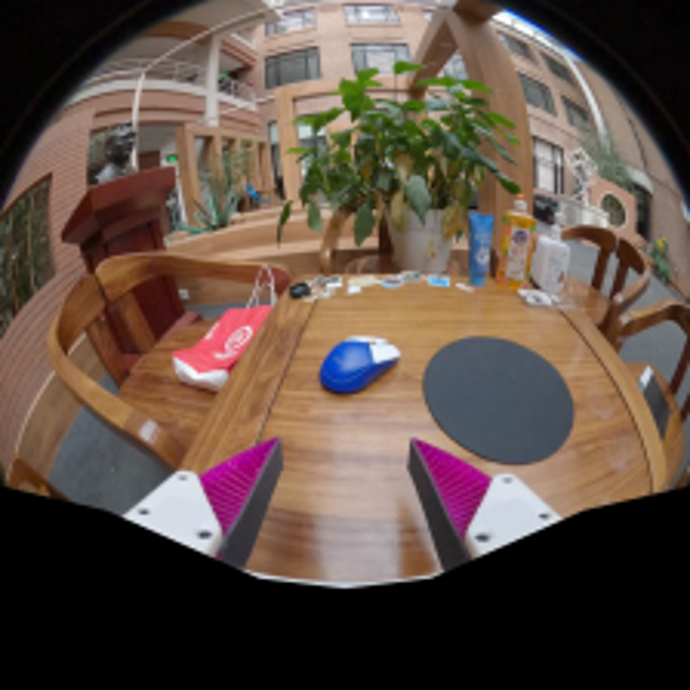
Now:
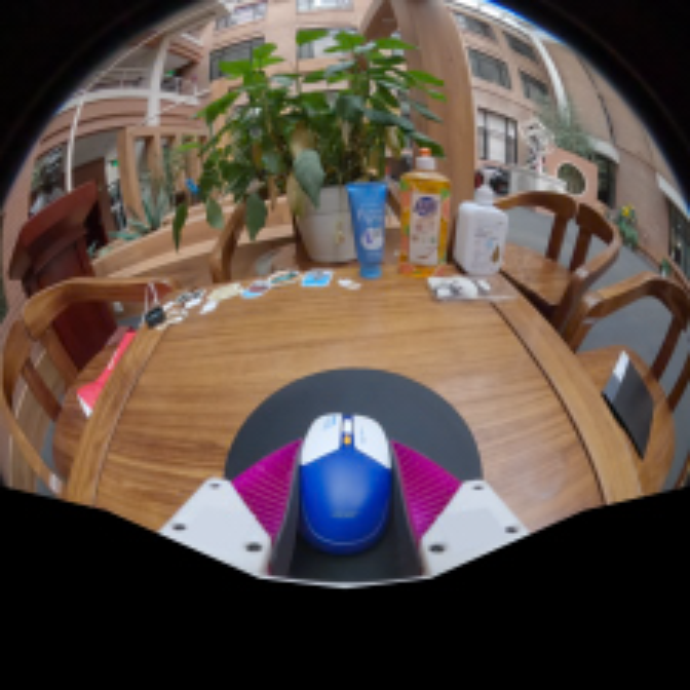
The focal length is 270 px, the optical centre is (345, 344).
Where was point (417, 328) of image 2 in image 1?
[518, 320]
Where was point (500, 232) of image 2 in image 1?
[564, 261]
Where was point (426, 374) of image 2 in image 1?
[531, 345]
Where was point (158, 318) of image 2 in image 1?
[303, 292]
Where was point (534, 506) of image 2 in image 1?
[600, 421]
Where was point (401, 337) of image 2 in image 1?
[511, 324]
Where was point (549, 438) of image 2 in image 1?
[602, 388]
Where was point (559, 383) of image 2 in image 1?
[604, 361]
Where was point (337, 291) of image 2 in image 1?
[457, 291]
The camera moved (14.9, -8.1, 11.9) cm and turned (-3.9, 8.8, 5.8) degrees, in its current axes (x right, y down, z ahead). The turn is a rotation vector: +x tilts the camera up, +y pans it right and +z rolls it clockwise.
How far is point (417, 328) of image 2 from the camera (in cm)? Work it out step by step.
In image 1: (518, 320)
Lens distortion: too large to triangulate
Depth by eye ≈ 33.4 cm
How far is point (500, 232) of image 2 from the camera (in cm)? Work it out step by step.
In image 1: (564, 261)
Lens distortion: too large to triangulate
Depth by eye ≈ 37.8 cm
